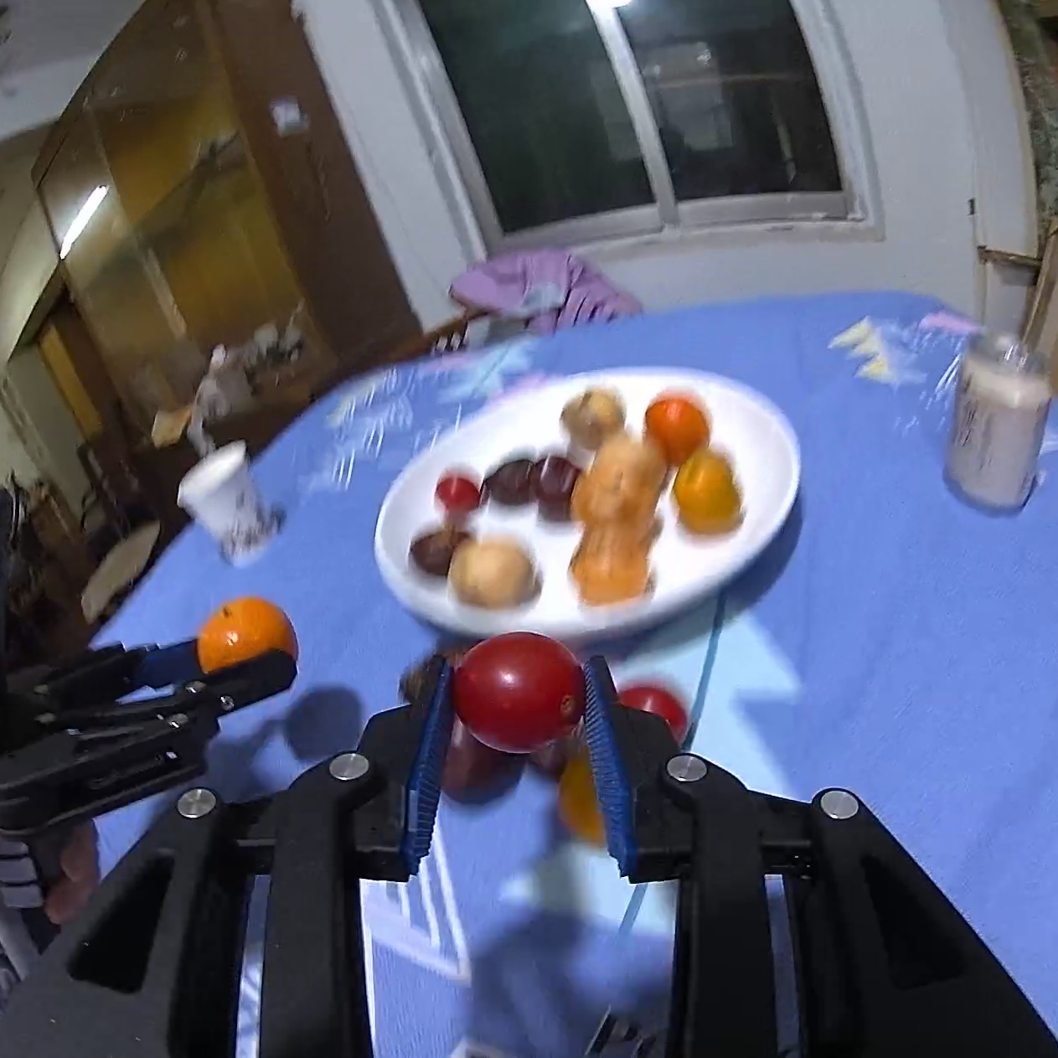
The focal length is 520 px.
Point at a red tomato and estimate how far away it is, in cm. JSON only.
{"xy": [518, 693], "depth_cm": 11.4}
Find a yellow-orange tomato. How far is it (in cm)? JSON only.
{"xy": [677, 420], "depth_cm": 29.4}
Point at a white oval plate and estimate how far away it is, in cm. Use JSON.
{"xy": [751, 431], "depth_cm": 29.6}
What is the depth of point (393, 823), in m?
0.068
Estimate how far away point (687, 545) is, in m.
0.264
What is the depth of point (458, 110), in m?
1.124
